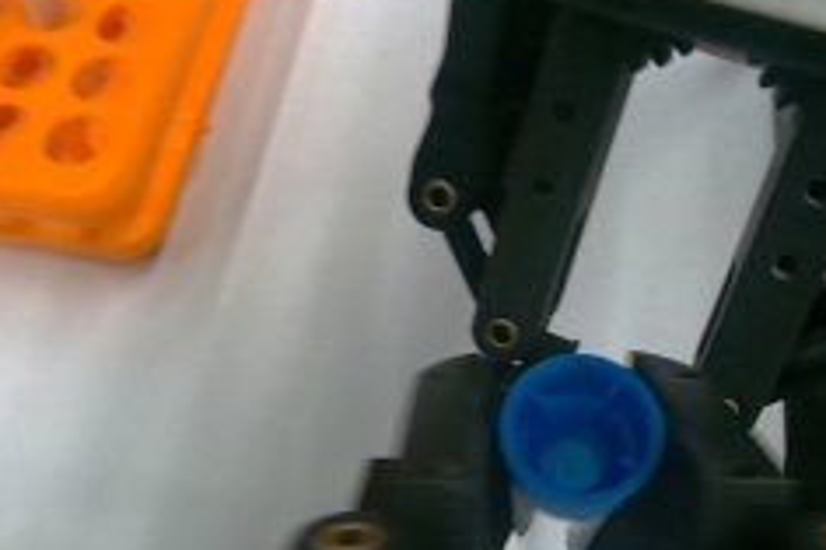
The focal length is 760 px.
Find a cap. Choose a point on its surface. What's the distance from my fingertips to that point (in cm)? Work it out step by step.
Where the fingertips would meet: pixel (555, 411), depth ≈ 11.2 cm
Cap: pixel (579, 432), depth ≈ 9.6 cm
Forward = object depth - fingertip depth = 9.6 - 11.2 = -1.6 cm
Right of the fingertips ≈ 0.1 cm
Down from the fingertips ≈ 0.2 cm
Straight-line distance = √(forward² + right² + down²) = √((-1.6)² + 0.1² + 0.2²) = 1.6 cm
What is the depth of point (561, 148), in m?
0.11
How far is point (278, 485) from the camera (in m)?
0.23
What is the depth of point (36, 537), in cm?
22.1
